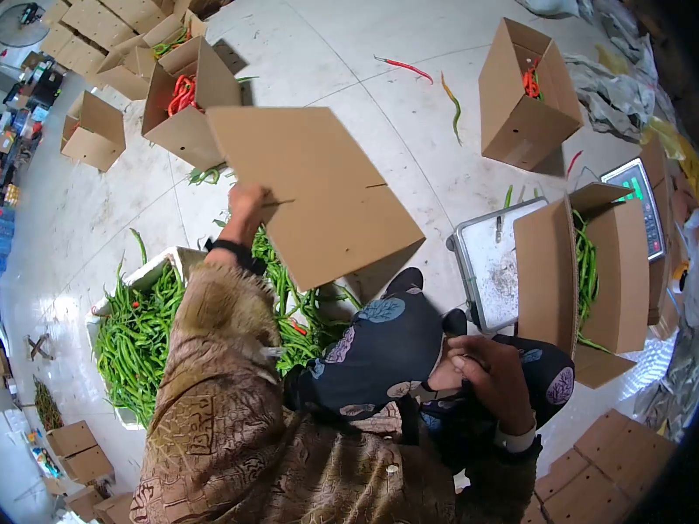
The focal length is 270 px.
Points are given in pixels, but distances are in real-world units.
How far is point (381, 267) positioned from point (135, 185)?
1.102m

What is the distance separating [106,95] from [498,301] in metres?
2.416

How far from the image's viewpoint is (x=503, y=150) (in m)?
0.635

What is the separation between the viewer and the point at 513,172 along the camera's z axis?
2.367 feet

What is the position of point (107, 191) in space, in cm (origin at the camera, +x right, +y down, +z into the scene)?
(-122.8, -35.0, 92.5)

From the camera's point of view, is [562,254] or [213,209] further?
[213,209]

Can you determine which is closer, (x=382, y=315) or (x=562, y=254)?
(x=382, y=315)

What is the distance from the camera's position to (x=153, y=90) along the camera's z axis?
0.537m

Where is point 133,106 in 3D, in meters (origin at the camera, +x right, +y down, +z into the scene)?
(-1.179, -0.865, 0.935)

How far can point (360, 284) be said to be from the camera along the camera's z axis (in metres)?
0.749

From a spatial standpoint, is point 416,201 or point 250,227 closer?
point 250,227

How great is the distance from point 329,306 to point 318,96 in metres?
0.702

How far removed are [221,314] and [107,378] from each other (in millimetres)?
679

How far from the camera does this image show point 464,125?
2.449ft

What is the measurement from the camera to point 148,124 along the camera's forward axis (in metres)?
0.537

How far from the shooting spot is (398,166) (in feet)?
2.503

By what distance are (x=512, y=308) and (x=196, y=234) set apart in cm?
101.0

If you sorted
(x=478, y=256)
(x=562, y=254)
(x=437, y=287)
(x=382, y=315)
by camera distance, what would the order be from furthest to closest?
(x=437, y=287)
(x=478, y=256)
(x=562, y=254)
(x=382, y=315)

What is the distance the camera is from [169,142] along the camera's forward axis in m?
0.591

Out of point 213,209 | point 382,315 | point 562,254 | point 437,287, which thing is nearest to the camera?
point 382,315

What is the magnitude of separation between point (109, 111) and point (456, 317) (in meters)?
2.206

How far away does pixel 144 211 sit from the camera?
0.858m

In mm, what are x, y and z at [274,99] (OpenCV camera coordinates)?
(-261, -593, 823)
